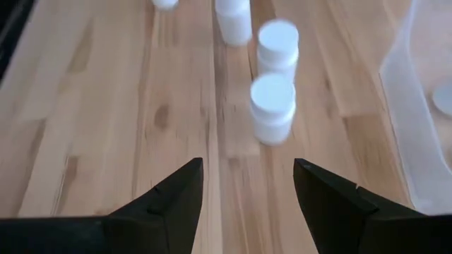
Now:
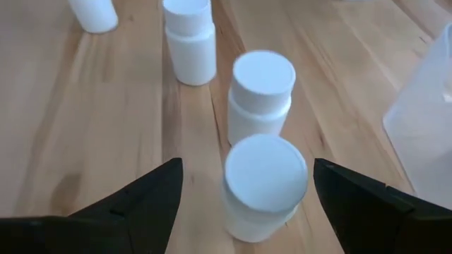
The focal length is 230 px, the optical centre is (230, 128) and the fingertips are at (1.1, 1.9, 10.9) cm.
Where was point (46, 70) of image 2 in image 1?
[136, 42]
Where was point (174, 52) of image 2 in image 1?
[221, 23]
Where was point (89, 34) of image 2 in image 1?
[159, 12]
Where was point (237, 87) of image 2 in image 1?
[261, 47]
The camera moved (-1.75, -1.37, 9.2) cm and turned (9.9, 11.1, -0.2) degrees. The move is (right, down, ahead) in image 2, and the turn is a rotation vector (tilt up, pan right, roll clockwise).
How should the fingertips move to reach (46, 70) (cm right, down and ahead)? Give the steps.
Same point in image 1: (136, 42)
Lens distortion: small
Without the rotation = (136, 42) rotated by (-9.9, -11.1, 0.2) degrees = (86, 78)
Parallax in x = 86 − 46 = 40 px
Pixels from centre = 86 − 230 = -144 px
Depth = (focal length × move right − pixels from centre × move ahead) ÷ parallax = (230 × (-1.75) − (-144) × 9.2) ÷ 40 = (-402.5 − (-1324.8)) ÷ 40 = 922.3 ÷ 40 = 23.1 cm
Right of the camera ≈ -18.9 cm
Down from the camera ≈ -5.9 cm
Offset = (right, down, depth) − fingertips = (-18.9, -5.9, 23.1) − (1.1, 1.9, 10.9) = (-20.0, -7.8, 12.2) cm
If I closed now, would that point be between the fingertips? no
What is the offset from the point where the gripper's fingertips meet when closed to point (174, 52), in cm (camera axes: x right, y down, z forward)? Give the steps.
Same point in image 1: (221, 23)
Lens distortion: small
Without the rotation = (221, 23) rotated by (-9.9, -11.1, 0.2) degrees = (178, 66)
Parallax in y = 66 − 52 = 14 px
Pixels from centre = 66 − 128 = -62 px
Depth = (focal length × move down − pixels from centre × move ahead) ÷ parallax = (230 × (-1.37) − (-62) × 9.2) ÷ 14 = (-315.1 − (-570.4)) ÷ 14 = 255.3 ÷ 14 = 18.2 cm
Right of the camera = (x − centre x) × depth ÷ focal length = (174 − 230) × 18.2 ÷ 230 = -4.4 cm
Down from the camera = (y − centre y) × depth ÷ focal length = (52 − 128) × 18.2 ÷ 230 = -6.0 cm
Offset = (right, down, depth) − fingertips = (-4.4, -6.0, 18.2) − (1.1, 1.9, 10.9) = (-5.5, -7.9, 7.3) cm
If I closed now, would that point be between the fingertips? no
